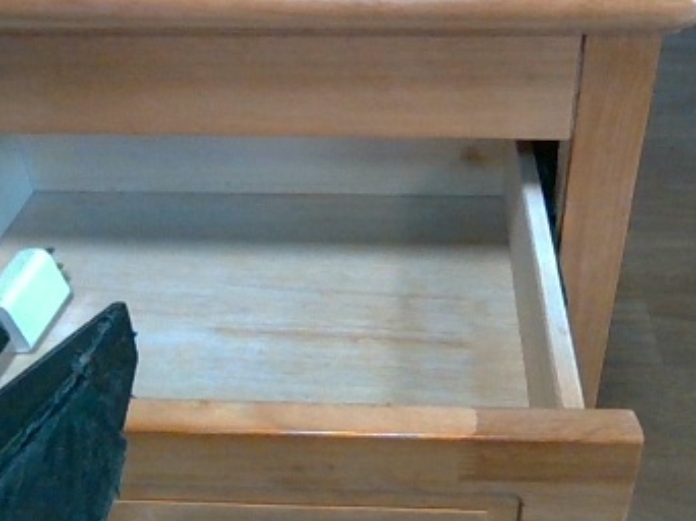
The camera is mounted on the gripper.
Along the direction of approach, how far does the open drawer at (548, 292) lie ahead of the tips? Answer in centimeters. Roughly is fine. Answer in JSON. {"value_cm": 22}
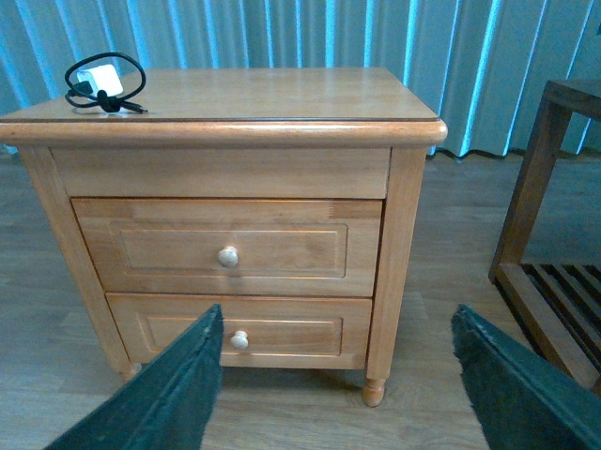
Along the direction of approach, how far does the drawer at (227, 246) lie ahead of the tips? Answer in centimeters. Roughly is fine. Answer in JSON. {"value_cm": 32}
